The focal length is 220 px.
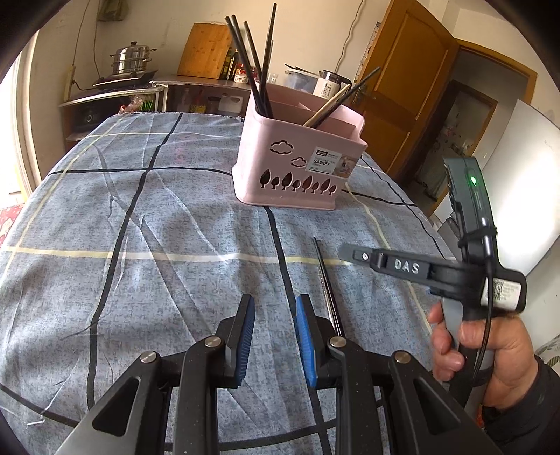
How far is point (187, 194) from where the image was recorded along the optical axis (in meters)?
0.239

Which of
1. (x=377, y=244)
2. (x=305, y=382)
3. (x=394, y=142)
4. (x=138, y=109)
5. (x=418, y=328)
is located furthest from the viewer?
(x=394, y=142)

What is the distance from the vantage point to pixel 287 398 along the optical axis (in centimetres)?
12.6

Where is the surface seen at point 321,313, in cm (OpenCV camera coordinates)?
(3.9, 6.1, 18.5)

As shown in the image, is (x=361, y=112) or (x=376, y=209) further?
(x=361, y=112)

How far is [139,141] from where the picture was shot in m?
0.300

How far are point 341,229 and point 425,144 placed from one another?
10.888ft

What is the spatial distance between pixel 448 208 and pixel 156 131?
3.054 metres

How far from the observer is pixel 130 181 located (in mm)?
225

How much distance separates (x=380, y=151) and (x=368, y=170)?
4.328 ft

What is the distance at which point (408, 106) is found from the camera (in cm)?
118.6

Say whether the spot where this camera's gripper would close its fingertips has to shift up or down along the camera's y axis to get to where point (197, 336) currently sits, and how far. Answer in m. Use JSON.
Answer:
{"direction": "down", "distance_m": 0.032}

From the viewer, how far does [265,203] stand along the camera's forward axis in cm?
27.0

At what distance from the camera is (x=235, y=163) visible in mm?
321

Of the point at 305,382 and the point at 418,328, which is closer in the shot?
the point at 305,382

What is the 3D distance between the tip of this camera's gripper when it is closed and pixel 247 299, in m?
0.023

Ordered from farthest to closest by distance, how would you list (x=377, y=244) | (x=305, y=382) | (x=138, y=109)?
(x=138, y=109)
(x=377, y=244)
(x=305, y=382)

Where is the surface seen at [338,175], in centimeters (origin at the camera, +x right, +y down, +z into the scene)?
(8.0, -9.2, 26.7)

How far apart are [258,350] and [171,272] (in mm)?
97

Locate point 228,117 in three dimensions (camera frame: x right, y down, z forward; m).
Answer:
(-0.129, -0.333, 0.480)

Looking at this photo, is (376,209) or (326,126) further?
(376,209)

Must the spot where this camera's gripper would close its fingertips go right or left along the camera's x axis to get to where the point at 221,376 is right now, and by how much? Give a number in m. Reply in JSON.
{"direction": "left", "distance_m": 0.020}

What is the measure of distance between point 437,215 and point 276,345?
3080 mm

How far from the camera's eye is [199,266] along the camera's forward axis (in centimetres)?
18.1

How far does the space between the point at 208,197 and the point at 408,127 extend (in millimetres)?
1843

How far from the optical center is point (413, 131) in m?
1.376

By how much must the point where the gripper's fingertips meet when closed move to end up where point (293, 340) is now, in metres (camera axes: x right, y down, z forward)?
(0.013, 0.041, 0.031)
